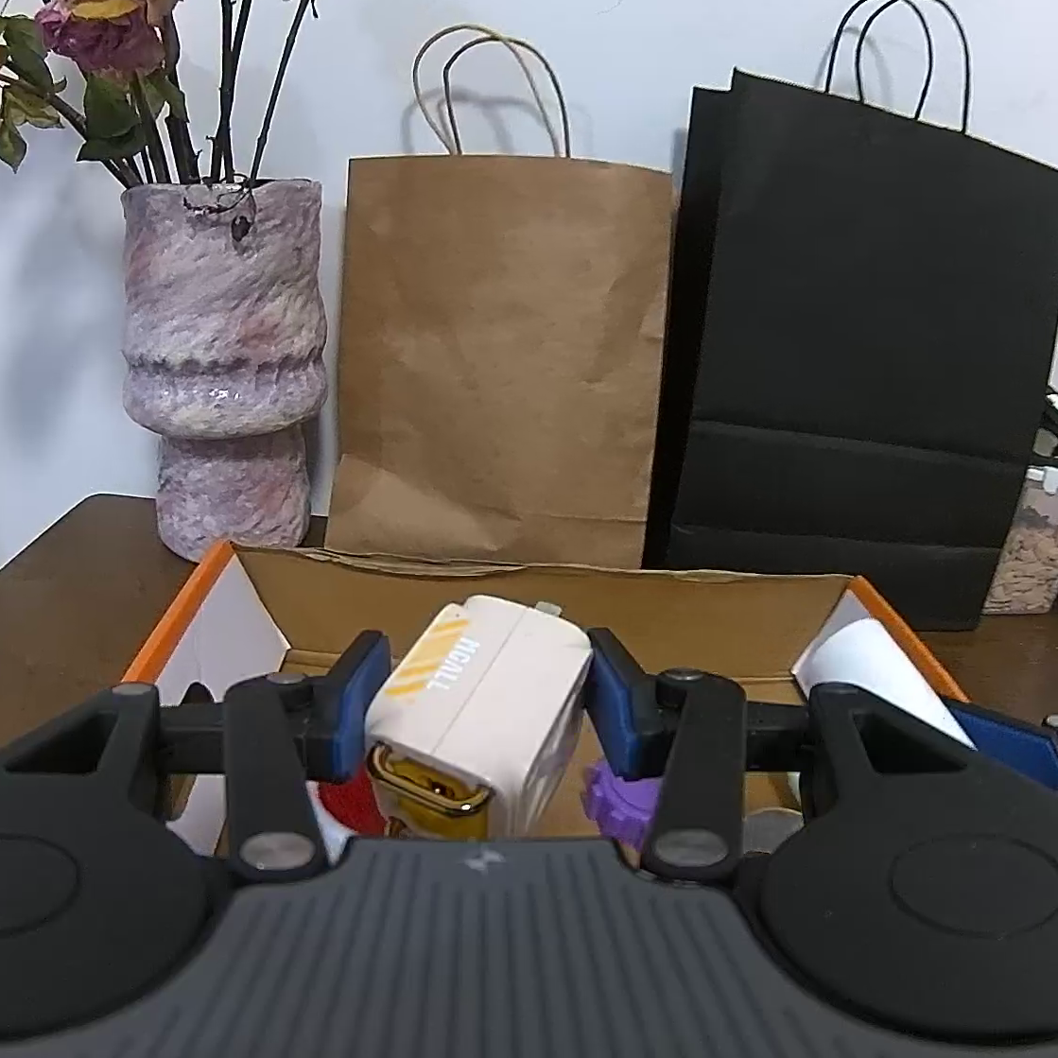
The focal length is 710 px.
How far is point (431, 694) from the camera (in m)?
0.124
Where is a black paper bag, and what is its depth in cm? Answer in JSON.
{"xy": [856, 367], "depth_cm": 36.4}
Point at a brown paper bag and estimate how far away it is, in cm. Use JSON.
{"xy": [503, 286], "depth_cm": 40.9}
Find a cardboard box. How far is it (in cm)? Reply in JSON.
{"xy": [256, 610], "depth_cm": 32.9}
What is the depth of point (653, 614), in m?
0.343
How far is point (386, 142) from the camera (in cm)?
43.8
